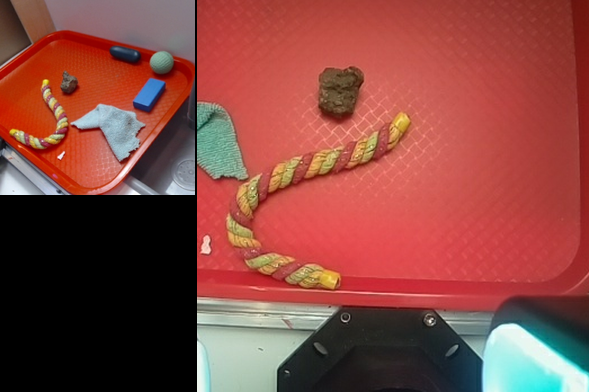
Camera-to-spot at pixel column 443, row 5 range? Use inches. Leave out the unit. 12.1
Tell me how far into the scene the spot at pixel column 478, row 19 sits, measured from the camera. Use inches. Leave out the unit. 12.3
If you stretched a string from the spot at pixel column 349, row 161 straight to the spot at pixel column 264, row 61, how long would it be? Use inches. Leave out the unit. 4.2
